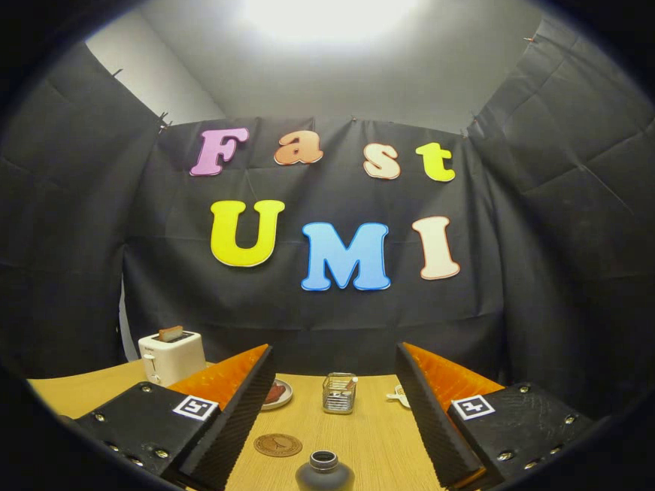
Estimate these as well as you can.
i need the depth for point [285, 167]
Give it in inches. 43.2 in
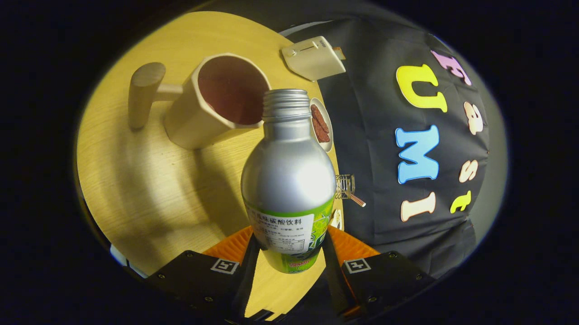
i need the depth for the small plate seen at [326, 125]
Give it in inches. 20.9 in
